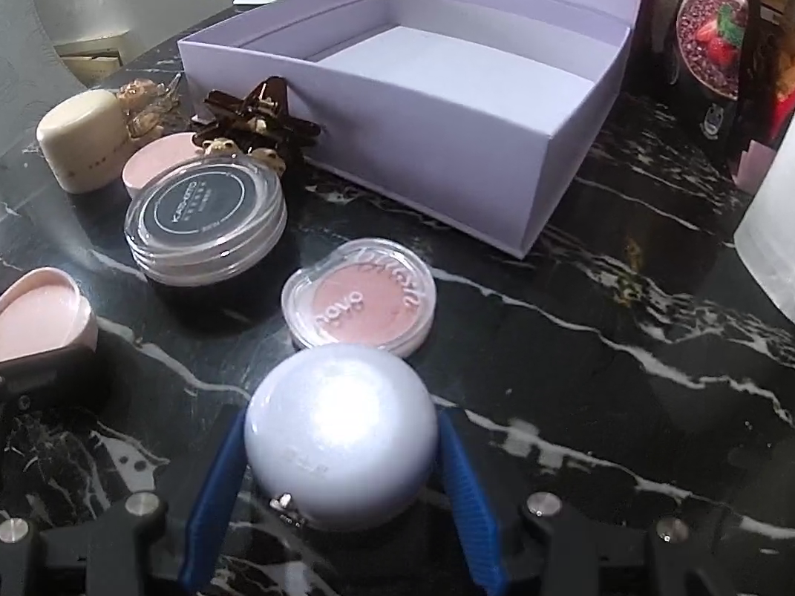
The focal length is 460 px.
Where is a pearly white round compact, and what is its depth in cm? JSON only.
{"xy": [342, 427], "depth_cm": 10.2}
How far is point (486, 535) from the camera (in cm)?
6.9
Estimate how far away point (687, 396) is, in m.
0.135
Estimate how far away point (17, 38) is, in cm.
66.4
